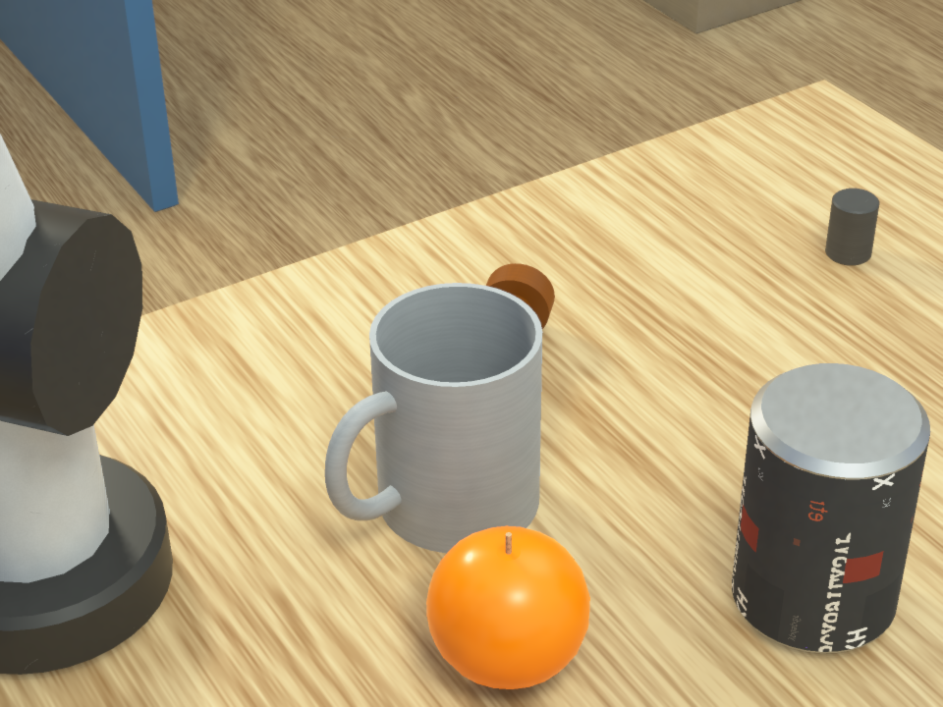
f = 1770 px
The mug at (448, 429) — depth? 0.785 m
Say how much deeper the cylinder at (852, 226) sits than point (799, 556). 0.254 m
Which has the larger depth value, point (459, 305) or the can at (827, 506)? point (459, 305)
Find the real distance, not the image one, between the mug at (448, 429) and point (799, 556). 0.162 m
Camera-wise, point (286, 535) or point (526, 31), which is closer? point (286, 535)
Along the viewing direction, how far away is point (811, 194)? 1.075 m
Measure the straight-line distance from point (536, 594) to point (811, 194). 0.437 m
